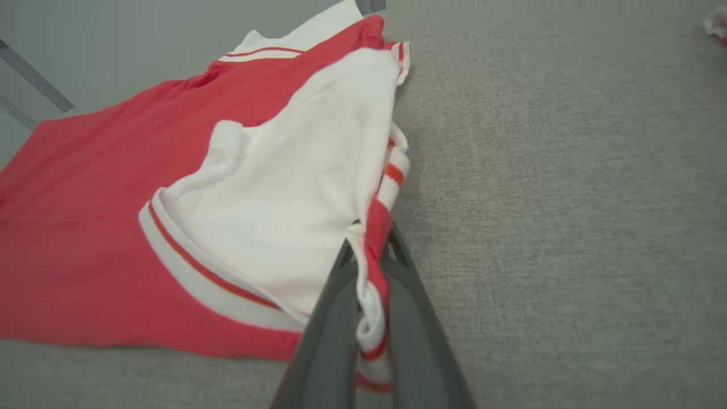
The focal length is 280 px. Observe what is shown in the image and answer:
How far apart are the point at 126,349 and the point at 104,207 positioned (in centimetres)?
10.4

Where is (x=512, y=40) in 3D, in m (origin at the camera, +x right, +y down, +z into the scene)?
(0.099, -0.107, 0.182)

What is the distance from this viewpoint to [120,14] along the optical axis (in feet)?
2.051

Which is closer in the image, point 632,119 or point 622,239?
point 622,239

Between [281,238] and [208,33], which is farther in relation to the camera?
[208,33]

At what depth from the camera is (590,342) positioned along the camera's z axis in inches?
3.27

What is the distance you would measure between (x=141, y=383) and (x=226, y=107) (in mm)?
177

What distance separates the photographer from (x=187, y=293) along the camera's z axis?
120 millimetres

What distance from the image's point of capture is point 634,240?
94mm

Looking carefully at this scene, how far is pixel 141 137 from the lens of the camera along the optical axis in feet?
0.730

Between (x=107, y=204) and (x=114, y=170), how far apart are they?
4.0cm

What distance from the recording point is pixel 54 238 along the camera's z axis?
6.73 inches

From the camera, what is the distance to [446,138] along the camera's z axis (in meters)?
0.142

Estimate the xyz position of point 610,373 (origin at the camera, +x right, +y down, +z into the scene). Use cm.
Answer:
(7.3, 5.0, 7.8)

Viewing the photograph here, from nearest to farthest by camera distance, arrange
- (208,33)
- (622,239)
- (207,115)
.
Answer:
(622,239) → (207,115) → (208,33)

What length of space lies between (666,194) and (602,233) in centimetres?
3.0

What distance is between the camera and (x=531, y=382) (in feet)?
0.270

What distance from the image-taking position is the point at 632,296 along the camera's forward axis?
0.281 feet

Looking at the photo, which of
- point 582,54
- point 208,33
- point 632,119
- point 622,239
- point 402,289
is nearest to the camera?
point 402,289

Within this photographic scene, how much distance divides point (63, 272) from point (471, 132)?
0.238m

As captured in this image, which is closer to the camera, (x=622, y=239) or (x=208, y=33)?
(x=622, y=239)

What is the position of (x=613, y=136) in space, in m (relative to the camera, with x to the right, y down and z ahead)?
(0.109, -0.029, 0.118)
